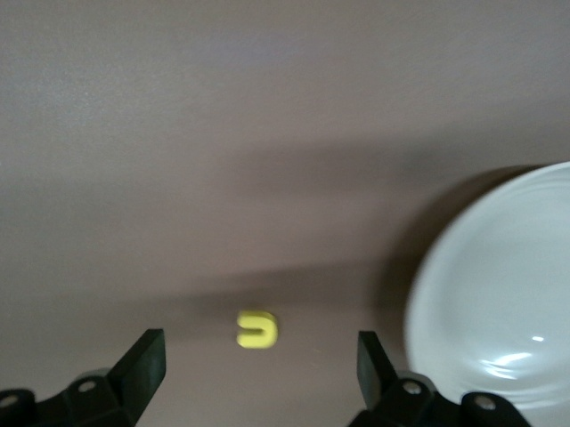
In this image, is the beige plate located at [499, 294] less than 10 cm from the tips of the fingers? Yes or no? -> No.
